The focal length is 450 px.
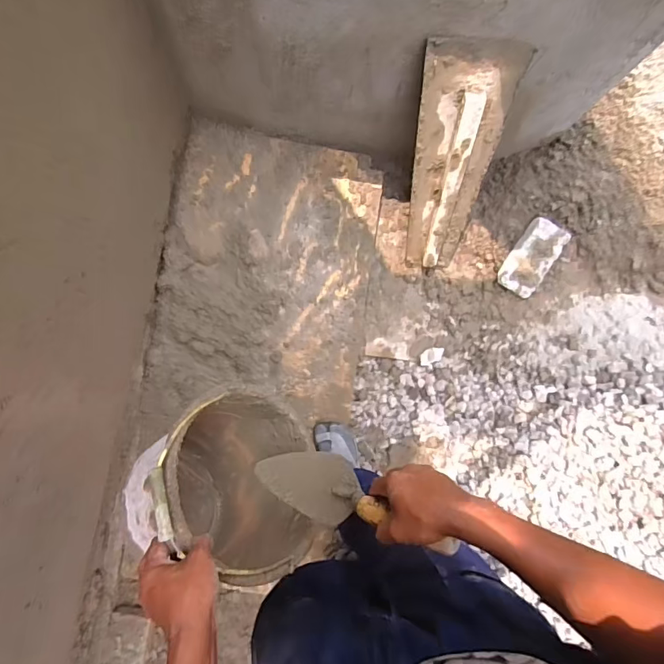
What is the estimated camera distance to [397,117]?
107.7 centimetres

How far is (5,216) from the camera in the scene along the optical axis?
563 mm

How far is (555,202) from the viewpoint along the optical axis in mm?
1126

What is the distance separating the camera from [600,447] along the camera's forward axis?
1002 mm

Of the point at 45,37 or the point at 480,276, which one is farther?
the point at 480,276

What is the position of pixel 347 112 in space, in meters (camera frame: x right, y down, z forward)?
(0.038, -0.530, 1.086)

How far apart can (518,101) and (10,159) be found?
930 millimetres

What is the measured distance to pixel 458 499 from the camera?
17.22 inches

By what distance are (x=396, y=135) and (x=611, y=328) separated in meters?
0.716

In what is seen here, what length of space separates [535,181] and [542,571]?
1009mm

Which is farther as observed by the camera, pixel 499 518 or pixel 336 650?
pixel 336 650

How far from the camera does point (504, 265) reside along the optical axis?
119.5 cm

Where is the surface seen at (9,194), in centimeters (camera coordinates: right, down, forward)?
(-40.3, -17.2, 56.2)

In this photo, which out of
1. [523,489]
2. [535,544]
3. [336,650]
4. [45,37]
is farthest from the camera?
[523,489]

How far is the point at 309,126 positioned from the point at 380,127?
0.585 ft

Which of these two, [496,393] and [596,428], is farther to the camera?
[496,393]

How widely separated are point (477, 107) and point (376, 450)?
0.821 meters

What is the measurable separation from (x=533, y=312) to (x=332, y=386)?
1.870 feet

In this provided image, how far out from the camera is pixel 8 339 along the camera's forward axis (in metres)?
0.605

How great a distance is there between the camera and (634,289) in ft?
3.822

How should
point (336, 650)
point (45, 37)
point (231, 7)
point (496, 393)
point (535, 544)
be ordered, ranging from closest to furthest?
point (535, 544), point (336, 650), point (45, 37), point (231, 7), point (496, 393)

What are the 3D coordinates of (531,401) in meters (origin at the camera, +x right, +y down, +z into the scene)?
(0.496, 0.173, 1.120)

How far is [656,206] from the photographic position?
1068 mm
